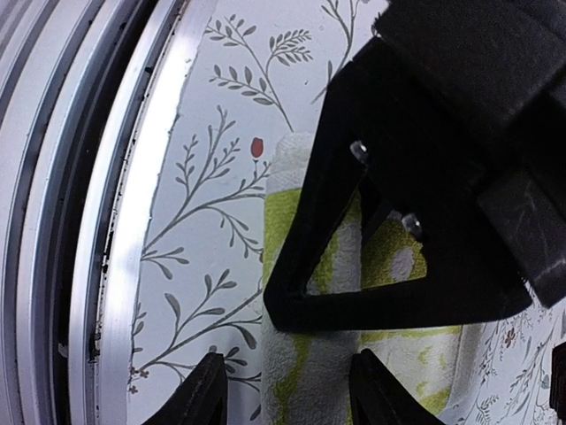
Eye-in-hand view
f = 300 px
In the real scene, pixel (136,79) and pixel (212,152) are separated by 2.0 inches, point to point.
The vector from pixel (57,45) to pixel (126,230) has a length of 3.9 inches.
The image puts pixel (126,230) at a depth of 4.3 inches.
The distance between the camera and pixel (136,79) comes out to 4.6 inches.
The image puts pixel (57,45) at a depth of 4.0 inches.
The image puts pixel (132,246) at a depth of 4.3 inches.
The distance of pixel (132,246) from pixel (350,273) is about 3.3 inches.
